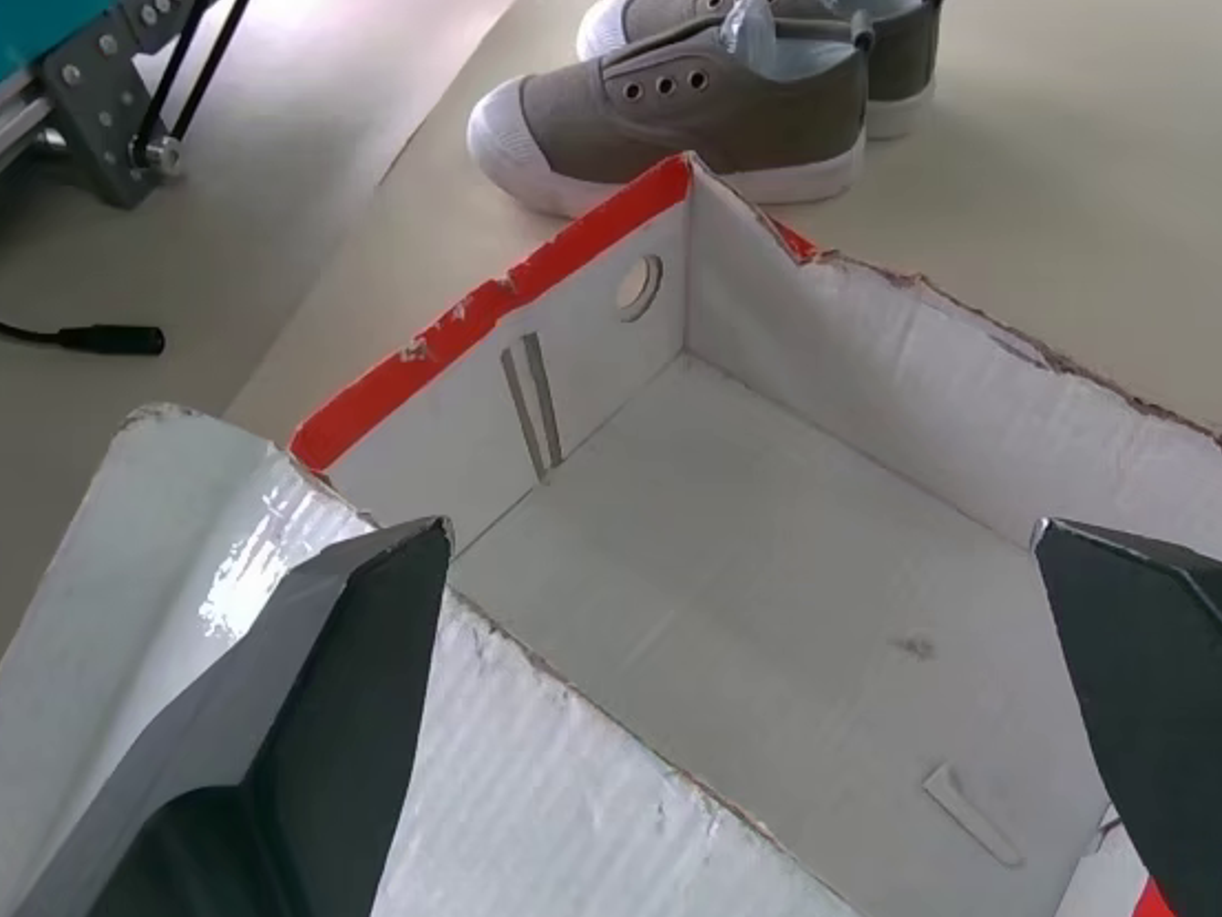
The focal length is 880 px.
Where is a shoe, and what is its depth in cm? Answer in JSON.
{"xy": [770, 116], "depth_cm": 33.5}
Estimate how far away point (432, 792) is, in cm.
17.1
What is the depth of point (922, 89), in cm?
37.9
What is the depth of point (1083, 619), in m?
0.093
